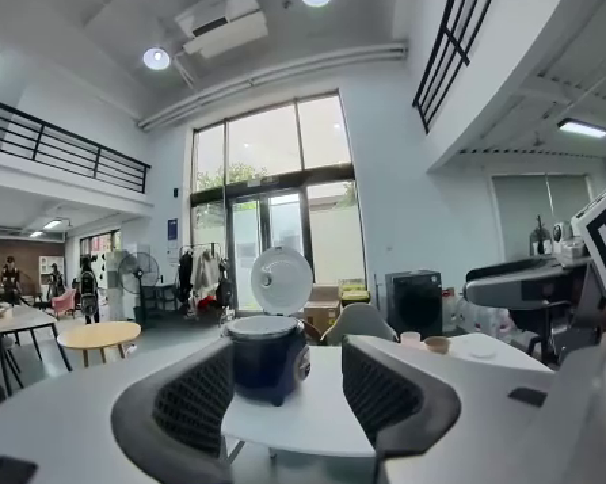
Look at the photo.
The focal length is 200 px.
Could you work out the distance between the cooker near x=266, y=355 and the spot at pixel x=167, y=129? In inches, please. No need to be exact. Approx. 287 inches
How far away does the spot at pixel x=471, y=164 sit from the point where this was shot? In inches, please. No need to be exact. Approx. 134 inches
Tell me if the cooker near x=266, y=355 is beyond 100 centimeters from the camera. No
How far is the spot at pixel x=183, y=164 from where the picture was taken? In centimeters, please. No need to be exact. Approx. 492 centimeters
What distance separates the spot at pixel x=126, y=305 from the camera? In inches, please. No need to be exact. Approx. 179 inches
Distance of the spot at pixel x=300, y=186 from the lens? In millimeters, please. Approx. 4443 millimeters
